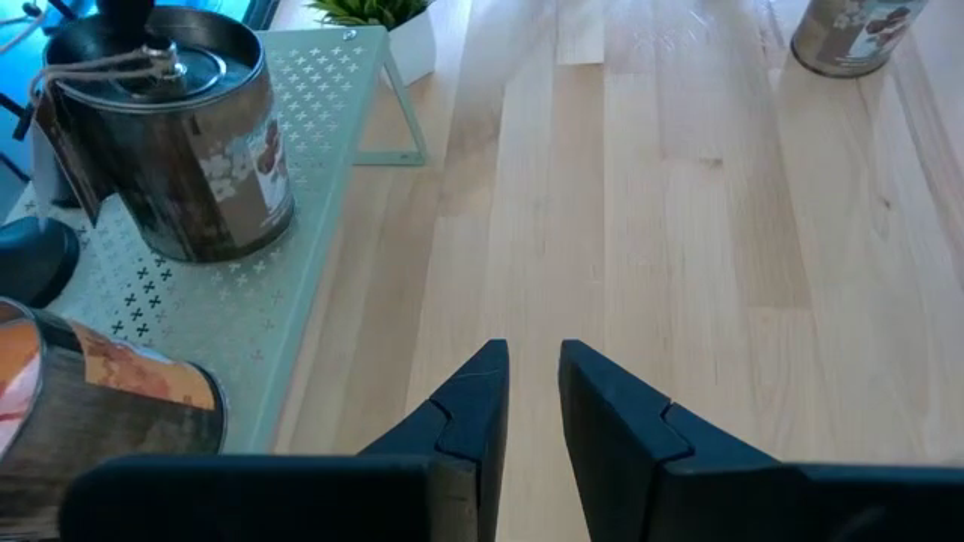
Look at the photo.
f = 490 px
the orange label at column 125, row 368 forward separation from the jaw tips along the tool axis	6.0 cm
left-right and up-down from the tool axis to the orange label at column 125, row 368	Left 14.4 cm / down 3.8 cm
